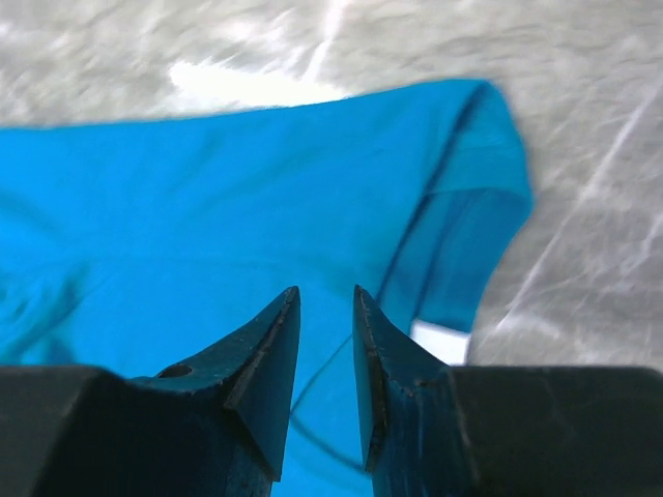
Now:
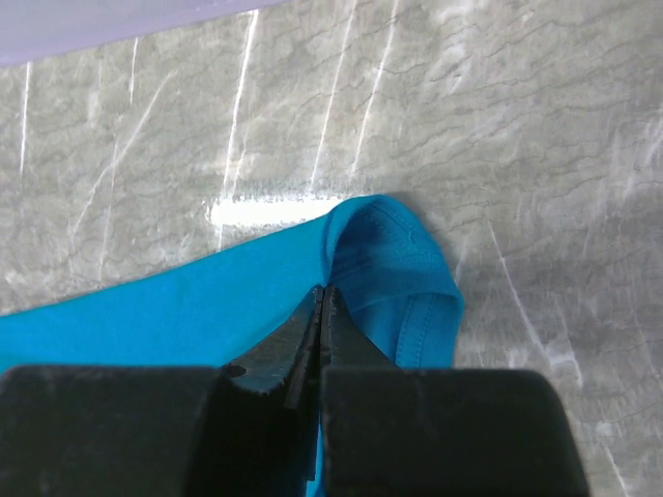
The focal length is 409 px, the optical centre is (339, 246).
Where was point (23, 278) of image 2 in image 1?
[22, 35]
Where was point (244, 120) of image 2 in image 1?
out of view
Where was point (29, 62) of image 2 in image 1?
out of view
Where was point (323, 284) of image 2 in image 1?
moved
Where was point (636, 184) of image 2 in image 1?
out of view
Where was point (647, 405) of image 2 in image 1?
out of view
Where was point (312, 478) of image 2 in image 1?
on the gripper
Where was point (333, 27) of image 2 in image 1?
out of view
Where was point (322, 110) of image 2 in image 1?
out of view
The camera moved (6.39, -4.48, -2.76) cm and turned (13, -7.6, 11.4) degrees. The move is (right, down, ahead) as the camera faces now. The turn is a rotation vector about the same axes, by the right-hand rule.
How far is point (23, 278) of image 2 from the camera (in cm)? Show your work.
Same point in image 1: (22, 35)
Lens distortion: small
With the camera's turn undone = (22, 35) rotated by (-13, 7.6, -11.4) degrees = (97, 204)
Parallax in x = 97 - 23 = 74 px
Pixels from centre = 97 - 339 = -242 px
Depth = (focal length · move right - pixels from centre · move ahead) / parallax = (409 · 6.39 - (-242) · (-2.76)) / 74 = (2613.51 - 667.92) / 74 = 1945.59 / 74 = 26.3 cm
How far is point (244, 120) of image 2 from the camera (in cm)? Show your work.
Same point in image 1: out of view, so can't triangulate
Depth by eye ≈ 18.3 cm
